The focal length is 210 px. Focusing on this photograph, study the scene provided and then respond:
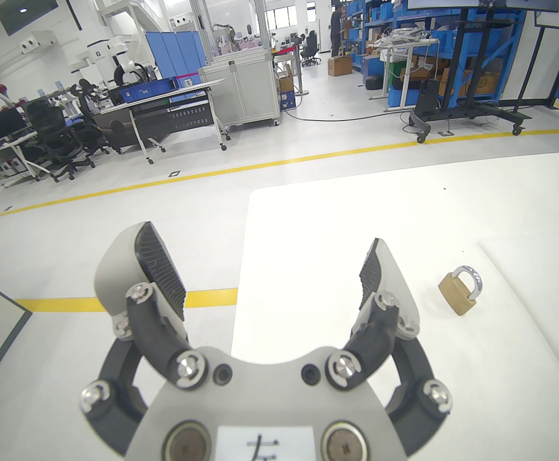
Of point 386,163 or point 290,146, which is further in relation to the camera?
point 290,146

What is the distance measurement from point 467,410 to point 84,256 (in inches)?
90.86

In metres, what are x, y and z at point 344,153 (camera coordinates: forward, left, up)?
(2.203, -0.770, 0.820)

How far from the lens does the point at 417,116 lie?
2123mm

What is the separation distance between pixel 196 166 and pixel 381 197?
8.434 ft

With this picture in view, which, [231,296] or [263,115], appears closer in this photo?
[231,296]

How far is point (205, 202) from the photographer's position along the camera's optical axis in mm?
1948

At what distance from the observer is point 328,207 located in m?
0.438

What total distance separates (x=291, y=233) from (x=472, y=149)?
2.386 m

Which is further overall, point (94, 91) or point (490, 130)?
point (94, 91)

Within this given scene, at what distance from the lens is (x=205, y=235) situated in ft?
5.305

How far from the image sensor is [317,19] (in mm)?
5450

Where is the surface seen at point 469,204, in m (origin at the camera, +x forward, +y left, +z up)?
(0.372, -0.369, 0.048)

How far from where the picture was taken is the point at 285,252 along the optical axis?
37.6 cm

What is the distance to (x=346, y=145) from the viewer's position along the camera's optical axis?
7.639 ft

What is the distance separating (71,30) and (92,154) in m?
2.106

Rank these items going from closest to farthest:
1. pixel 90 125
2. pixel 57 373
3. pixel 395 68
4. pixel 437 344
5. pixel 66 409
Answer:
pixel 437 344
pixel 66 409
pixel 57 373
pixel 395 68
pixel 90 125

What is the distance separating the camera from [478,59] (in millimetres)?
1772

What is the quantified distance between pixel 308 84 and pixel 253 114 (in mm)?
2637

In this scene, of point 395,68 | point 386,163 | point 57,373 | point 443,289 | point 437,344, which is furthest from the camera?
point 395,68

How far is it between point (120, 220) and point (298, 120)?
2.784m

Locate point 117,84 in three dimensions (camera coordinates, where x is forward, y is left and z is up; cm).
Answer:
(303.3, 238.4, 226.0)

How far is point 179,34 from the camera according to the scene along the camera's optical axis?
2581 millimetres
